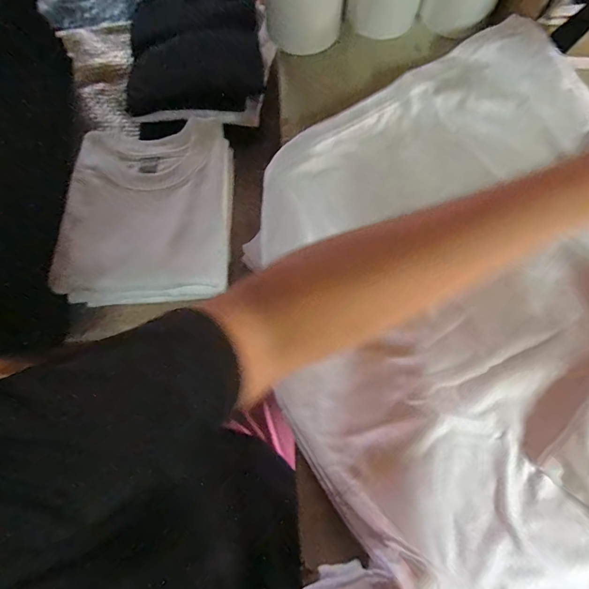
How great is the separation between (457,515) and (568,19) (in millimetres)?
576

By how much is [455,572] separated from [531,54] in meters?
0.585

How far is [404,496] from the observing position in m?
0.345

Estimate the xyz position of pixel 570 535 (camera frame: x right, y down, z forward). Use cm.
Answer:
(25.2, 22.0, 33.1)

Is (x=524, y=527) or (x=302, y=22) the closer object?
(x=524, y=527)

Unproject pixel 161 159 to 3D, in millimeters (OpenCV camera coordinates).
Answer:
(-182, -185, 497)

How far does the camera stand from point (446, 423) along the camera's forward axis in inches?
14.36

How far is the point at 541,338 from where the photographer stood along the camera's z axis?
1.278 ft

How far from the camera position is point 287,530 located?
1.170 feet

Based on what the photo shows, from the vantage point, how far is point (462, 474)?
13.90 inches

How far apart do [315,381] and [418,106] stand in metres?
0.379

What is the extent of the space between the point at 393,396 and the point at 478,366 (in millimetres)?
97

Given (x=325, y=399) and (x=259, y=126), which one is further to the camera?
(x=259, y=126)

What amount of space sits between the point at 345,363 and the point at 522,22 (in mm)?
488

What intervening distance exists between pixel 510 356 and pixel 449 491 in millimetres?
151

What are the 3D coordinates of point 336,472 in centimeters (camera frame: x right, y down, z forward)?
(4.0, 16.9, 34.4)

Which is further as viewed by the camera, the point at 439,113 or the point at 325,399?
the point at 439,113

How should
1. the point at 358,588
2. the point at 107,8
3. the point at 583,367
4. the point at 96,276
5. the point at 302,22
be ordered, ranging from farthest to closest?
the point at 107,8 > the point at 302,22 > the point at 96,276 > the point at 583,367 > the point at 358,588

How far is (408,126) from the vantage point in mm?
474

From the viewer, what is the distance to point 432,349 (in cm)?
39.3

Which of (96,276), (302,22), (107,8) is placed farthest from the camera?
(107,8)

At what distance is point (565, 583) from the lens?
324mm

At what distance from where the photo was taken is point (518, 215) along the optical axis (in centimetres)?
21.3
